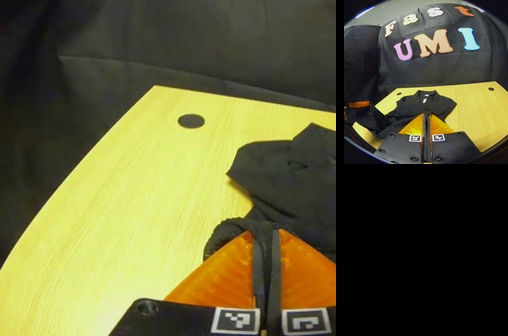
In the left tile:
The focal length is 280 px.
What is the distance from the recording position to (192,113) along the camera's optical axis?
529mm

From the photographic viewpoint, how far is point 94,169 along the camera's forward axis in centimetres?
40.9

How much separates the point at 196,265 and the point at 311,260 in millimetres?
193

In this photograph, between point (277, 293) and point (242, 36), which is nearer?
point (277, 293)

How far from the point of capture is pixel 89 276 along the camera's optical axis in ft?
0.907

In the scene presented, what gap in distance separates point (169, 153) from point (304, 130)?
24.1cm

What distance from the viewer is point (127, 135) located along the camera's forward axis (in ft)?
1.561

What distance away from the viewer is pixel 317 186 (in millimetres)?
321

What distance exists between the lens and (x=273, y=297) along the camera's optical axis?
3.45 inches

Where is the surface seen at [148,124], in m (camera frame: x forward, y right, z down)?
(0.501, -0.037, -0.087)

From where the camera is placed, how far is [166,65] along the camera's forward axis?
0.772 metres

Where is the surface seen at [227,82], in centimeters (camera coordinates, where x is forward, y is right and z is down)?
(72.4, 15.9, -27.0)

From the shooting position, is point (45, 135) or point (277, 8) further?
point (45, 135)

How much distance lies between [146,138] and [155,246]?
0.225 meters

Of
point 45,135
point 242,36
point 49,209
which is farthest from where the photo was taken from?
point 45,135

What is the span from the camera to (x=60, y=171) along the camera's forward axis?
92.3cm

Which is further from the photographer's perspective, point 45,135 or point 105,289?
point 45,135

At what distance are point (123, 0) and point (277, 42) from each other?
0.489 meters

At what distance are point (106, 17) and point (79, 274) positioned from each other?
77.9cm

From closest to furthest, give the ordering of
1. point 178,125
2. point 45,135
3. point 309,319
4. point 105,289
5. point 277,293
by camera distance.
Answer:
point 309,319
point 277,293
point 105,289
point 178,125
point 45,135

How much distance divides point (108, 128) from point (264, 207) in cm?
78.1

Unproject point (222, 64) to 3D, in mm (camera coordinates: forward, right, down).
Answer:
(694, 137, -320)

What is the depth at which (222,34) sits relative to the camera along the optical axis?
0.638 m
